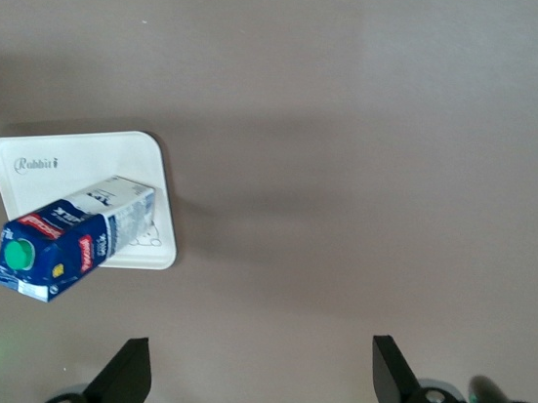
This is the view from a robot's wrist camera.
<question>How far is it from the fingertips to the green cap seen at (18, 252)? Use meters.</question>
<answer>0.354 m</answer>
